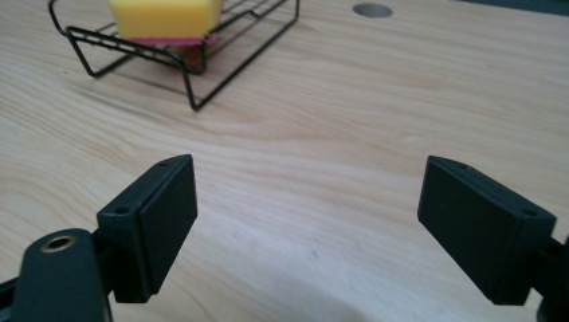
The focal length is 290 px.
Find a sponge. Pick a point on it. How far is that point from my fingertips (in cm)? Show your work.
Where the fingertips would meet: pixel (306, 183), depth ≈ 11.2 cm
Sponge: pixel (154, 22), depth ≈ 20.3 cm
Ahead = object depth - fingertip depth = 20.3 - 11.2 = 9.1 cm
Right of the fingertips ≈ -9.9 cm
Down from the fingertips ≈ -10.6 cm
Distance = sqrt(ahead^2 + right^2 + down^2) = sqrt(9.1^2 + (-9.9)^2 + (-10.6)^2) = 17.1 cm
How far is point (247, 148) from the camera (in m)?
0.193
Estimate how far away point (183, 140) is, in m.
0.198
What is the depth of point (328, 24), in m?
0.328
